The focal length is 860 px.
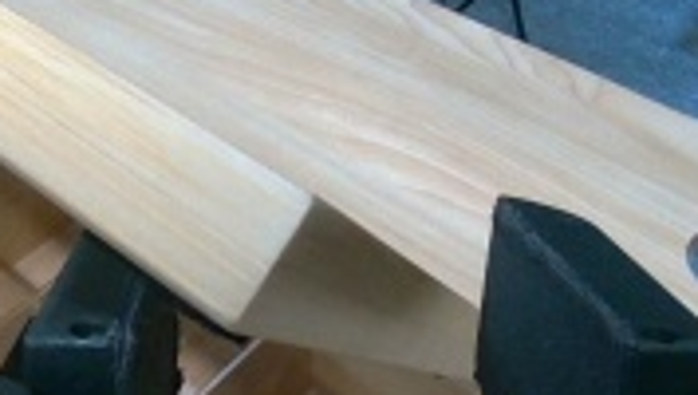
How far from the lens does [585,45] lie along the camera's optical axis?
5.080ft

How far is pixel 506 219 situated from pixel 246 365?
0.191 meters

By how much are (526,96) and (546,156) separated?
4.7 cm

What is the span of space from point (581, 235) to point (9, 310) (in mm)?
232

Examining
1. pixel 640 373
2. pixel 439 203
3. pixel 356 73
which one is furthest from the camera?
pixel 356 73

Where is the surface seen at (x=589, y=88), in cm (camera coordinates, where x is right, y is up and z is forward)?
(13.1, 6.0, 49.7)

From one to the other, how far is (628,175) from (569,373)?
15.24 inches

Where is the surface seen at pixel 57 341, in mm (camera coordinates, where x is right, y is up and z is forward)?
(-24, -12, 69)

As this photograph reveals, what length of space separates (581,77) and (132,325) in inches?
18.21

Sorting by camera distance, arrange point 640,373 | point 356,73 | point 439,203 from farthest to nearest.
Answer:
point 356,73 > point 439,203 > point 640,373

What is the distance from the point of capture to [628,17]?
1613 millimetres

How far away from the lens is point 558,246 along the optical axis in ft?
0.298

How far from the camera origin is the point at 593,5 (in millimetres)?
1633

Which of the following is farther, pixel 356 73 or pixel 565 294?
pixel 356 73

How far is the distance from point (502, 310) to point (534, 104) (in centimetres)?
40.0

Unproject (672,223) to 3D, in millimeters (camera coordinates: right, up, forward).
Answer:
(153, -13, 430)

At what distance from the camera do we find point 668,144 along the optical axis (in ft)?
1.539

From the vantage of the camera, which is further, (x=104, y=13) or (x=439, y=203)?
(x=104, y=13)

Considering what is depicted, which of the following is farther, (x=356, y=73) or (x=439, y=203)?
(x=356, y=73)

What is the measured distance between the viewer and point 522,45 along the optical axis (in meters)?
0.520

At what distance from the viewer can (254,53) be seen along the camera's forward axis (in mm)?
499

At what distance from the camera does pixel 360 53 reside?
19.92 inches

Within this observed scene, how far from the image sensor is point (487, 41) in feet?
1.711
